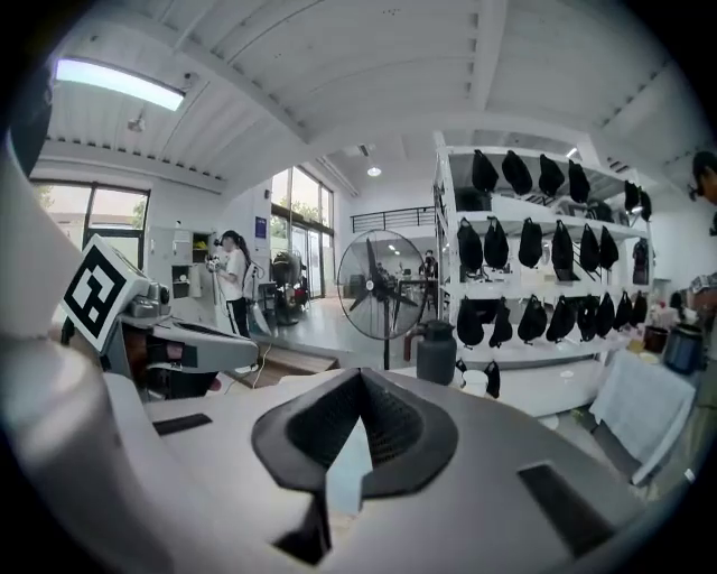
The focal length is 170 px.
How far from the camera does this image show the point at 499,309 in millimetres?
740

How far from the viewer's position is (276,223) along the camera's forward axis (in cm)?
375.6

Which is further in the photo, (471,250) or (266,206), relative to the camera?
(266,206)

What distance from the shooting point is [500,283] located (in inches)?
30.47

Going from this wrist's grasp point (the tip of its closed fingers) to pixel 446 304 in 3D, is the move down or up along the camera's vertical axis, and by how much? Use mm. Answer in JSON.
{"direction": "down", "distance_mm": 140}

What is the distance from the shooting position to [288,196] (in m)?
4.074

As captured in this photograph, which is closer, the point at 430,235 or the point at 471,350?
the point at 471,350

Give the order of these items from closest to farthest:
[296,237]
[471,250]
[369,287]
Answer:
[471,250] → [369,287] → [296,237]

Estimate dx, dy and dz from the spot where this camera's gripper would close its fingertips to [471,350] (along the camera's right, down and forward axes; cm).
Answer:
(65.2, 34.4, 74.8)

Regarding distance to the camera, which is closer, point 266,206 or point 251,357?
point 251,357

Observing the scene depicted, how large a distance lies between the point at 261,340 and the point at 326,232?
14.865 ft

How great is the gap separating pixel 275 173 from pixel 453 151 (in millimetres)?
2336

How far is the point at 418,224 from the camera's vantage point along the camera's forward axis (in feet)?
19.742

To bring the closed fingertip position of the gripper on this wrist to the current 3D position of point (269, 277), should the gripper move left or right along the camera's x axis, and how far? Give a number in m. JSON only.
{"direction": "left", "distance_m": 1.957}

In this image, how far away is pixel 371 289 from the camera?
118.8 cm

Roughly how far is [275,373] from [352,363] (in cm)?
88.2

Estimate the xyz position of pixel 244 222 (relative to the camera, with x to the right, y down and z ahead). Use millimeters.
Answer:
(-2226, -1153, 2731)

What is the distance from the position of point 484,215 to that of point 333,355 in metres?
1.921

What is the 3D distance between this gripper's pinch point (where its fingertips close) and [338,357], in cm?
192.7

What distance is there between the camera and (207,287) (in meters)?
1.868

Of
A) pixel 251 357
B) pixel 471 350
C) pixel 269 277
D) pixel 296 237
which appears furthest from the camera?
pixel 296 237

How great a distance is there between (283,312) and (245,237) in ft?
5.596

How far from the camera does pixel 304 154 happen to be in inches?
70.01

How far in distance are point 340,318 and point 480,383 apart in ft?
9.691

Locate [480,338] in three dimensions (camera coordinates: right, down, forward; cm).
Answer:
(63.9, 29.7, 77.8)

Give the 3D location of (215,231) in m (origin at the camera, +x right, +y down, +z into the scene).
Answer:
(-2.070, -0.731, 1.891)

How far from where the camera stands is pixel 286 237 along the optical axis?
4.129m
